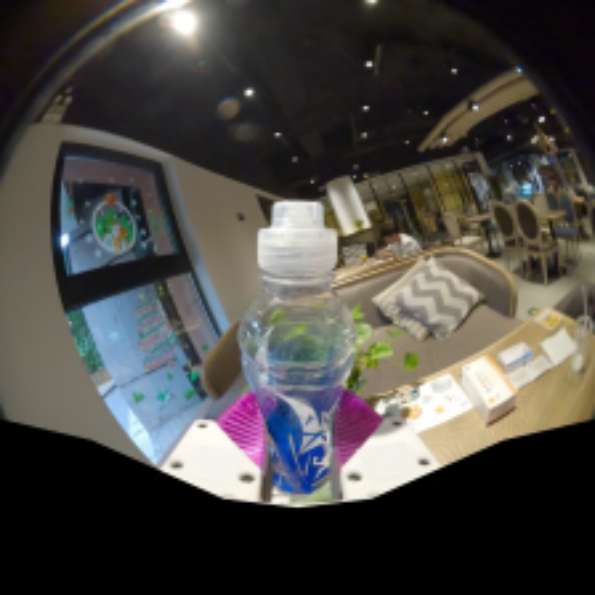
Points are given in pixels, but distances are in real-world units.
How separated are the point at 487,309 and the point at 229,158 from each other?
3460 mm

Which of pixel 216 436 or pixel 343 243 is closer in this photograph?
pixel 216 436

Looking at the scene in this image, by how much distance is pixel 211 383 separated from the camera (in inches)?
46.55

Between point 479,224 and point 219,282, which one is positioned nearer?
point 219,282

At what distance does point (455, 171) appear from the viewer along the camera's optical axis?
186.62 inches

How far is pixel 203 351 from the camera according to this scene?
1588 mm

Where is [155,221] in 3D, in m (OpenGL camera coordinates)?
(-1.060, 0.549, -1.408)

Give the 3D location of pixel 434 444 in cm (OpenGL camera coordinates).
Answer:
(25.3, -27.8, -30.6)

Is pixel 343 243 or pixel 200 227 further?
pixel 343 243

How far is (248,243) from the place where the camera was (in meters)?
2.71

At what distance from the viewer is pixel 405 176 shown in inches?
206.66

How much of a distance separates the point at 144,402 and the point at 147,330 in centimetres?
43.1

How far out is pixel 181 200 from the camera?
1.62m

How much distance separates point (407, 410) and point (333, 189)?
17.146ft

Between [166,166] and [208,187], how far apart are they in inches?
24.13

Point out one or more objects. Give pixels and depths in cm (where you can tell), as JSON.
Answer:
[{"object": "framed poster", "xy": [112, 224], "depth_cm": 100.0}, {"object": "light wooden desk", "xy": [532, 399]}, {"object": "sofa", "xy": [490, 282], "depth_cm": 94.1}, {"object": "small green plant", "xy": [375, 346], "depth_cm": 42.2}, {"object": "blue label", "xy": [298, 442]}, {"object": "zigzag-patterned cushion", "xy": [426, 298], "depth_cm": 109.5}]

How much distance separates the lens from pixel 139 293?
45.90 inches

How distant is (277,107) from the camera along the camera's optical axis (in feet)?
7.21
